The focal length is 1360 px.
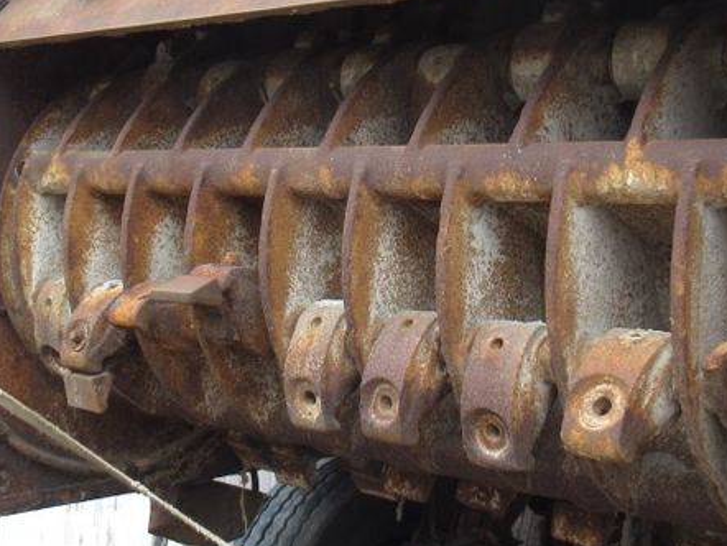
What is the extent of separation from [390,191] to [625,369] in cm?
59

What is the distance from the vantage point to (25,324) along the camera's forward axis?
10.5 ft

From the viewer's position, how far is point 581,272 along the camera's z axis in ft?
6.34

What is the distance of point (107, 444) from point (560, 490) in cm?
148

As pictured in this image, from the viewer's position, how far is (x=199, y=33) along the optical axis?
3.07 meters

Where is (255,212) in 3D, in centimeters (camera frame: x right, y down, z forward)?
(-22, -12, 273)

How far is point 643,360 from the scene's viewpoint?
181 cm

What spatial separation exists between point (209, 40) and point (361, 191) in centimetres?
94

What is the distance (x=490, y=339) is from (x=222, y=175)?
0.78 metres

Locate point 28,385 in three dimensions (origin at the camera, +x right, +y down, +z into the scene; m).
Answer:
(-0.81, 0.27, 3.30)

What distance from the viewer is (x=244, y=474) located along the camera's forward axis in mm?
3585

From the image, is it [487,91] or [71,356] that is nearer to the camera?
[487,91]

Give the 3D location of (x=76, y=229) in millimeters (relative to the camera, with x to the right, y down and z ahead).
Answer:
(-621, -95, 2944)

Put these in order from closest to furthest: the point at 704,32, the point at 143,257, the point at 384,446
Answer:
the point at 704,32
the point at 384,446
the point at 143,257

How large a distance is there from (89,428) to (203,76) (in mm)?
897

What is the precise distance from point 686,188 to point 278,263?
0.92 metres

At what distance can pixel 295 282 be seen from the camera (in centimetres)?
249

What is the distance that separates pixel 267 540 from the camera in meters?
3.77

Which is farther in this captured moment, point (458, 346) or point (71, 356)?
point (71, 356)

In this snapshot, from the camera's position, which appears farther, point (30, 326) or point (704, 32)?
point (30, 326)

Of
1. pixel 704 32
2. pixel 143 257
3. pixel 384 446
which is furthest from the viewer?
pixel 143 257

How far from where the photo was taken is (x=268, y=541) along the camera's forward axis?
3761mm

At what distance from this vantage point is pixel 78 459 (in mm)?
3329
